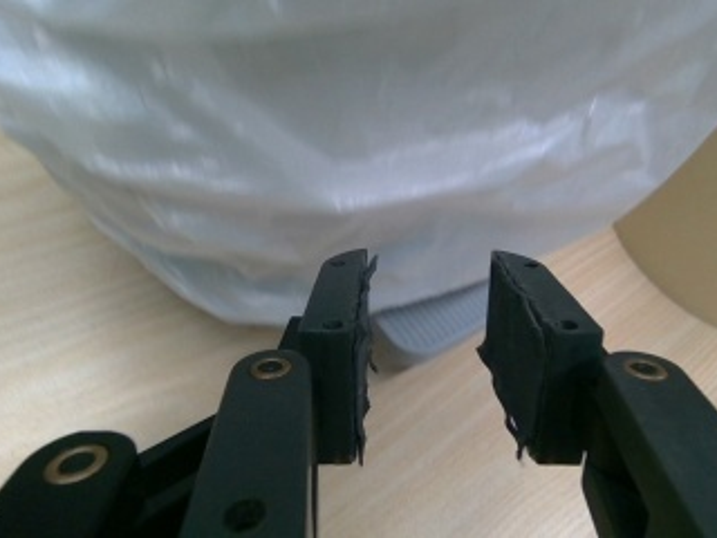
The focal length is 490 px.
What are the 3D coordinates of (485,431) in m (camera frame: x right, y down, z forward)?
(0.051, 0.065, 0.192)

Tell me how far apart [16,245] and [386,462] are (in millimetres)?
168

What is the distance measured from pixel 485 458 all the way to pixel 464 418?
0.017 meters

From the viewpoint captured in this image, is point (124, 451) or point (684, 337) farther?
point (684, 337)

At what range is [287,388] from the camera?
66 mm

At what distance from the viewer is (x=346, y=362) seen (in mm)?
77

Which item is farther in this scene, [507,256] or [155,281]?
[155,281]

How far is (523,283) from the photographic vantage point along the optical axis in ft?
0.291

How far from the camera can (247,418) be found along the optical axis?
0.201ft

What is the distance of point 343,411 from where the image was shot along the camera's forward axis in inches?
3.10

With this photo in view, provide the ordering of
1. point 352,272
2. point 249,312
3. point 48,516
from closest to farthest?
point 48,516 < point 352,272 < point 249,312

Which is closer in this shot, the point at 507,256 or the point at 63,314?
the point at 507,256

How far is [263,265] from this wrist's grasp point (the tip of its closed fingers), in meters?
0.044

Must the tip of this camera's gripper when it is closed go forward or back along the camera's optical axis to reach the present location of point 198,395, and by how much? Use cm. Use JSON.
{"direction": "forward", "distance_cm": 6.7}

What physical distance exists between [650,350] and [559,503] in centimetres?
9.7

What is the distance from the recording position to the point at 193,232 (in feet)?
0.409

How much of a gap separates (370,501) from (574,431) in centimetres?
11.3

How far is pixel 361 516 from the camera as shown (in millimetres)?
166

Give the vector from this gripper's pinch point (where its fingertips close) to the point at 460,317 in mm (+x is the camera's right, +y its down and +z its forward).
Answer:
(22, 11, 69)

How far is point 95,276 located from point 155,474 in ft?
0.517

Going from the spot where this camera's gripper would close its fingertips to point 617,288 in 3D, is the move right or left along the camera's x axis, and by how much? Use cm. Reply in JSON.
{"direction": "right", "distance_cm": 12.1}

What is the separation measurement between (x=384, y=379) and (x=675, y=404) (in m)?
0.143

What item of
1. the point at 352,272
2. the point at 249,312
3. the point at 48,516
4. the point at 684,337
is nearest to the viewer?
the point at 48,516

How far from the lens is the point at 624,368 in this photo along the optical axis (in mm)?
67

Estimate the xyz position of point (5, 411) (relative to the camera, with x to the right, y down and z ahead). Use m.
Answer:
(-0.115, 0.047, 0.166)

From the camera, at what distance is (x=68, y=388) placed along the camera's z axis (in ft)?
0.568

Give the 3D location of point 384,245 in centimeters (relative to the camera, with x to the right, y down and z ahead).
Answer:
(0.7, -0.6, 13.1)
